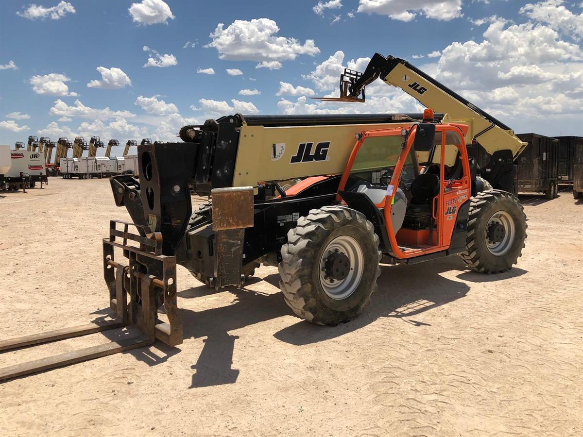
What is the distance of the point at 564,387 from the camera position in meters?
3.96

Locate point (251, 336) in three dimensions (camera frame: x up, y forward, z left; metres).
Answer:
(-1.35, 5.19, 0.45)

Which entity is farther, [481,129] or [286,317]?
[481,129]

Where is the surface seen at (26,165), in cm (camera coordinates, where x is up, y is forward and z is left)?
(392, 3353, 1951)

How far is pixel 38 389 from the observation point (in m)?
3.98

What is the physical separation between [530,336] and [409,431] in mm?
2472

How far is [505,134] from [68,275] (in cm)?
1273

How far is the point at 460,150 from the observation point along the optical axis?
7.34 m

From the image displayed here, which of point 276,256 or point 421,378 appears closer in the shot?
point 421,378

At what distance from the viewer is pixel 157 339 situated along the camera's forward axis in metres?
5.04

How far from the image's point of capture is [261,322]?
5.66m

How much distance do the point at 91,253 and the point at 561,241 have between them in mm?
10396

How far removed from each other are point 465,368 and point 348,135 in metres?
3.52

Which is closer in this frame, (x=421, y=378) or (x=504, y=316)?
(x=421, y=378)

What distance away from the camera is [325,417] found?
3553 mm

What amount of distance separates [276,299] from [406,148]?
282 cm

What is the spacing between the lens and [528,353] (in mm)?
4641

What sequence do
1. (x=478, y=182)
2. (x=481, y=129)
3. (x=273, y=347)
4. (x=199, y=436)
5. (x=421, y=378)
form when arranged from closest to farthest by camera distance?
(x=199, y=436) < (x=421, y=378) < (x=273, y=347) < (x=478, y=182) < (x=481, y=129)

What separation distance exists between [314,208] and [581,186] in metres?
16.5

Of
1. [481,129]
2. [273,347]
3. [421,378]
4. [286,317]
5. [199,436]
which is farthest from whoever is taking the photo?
[481,129]

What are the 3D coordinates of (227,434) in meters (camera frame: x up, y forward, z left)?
(-1.59, 3.34, 0.47)

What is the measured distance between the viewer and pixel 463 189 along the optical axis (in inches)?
284

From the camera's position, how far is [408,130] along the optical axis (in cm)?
634
